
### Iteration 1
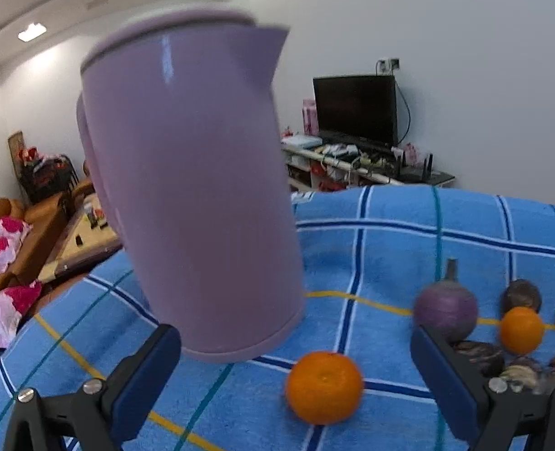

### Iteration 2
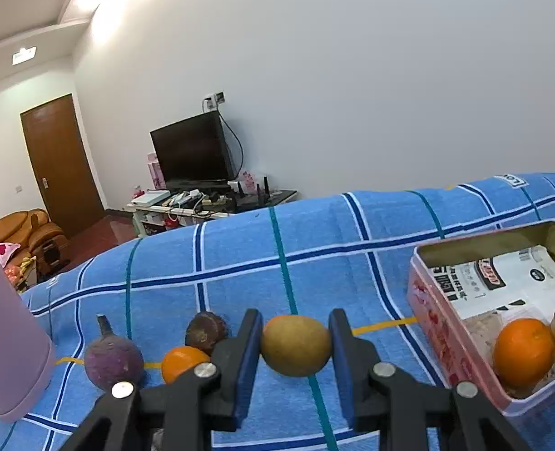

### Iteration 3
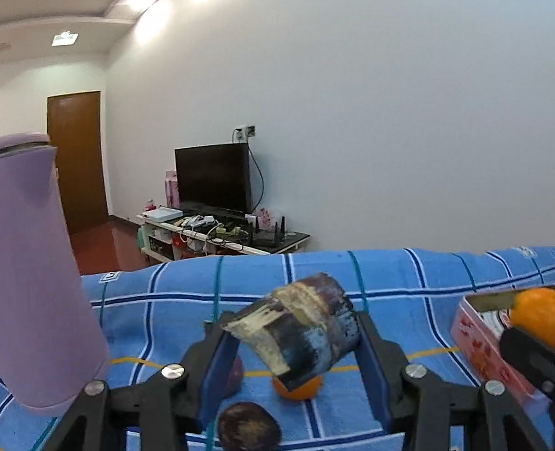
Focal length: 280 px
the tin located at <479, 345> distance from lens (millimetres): 193
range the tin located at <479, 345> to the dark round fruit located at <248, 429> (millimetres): 219
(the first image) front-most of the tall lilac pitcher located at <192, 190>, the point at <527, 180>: tall lilac pitcher located at <192, 190>
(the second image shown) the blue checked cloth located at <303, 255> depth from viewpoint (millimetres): 245
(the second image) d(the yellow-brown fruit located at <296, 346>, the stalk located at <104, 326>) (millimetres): 173
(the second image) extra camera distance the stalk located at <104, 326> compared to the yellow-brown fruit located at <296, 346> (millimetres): 84
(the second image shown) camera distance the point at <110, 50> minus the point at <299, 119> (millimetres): 721
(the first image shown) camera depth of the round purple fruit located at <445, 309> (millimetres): 153
